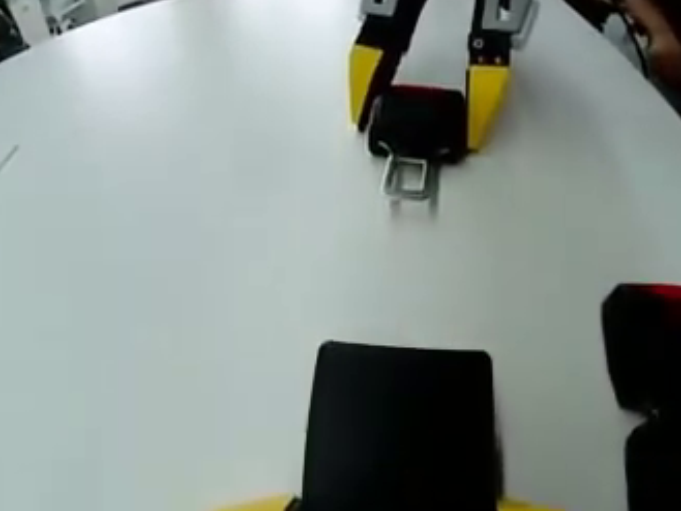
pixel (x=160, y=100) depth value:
32.1 centimetres
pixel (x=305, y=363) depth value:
15.8 centimetres
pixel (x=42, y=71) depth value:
48.5 centimetres
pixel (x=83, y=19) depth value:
323.3 centimetres
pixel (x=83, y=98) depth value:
36.5 centimetres
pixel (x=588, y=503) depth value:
11.0 centimetres
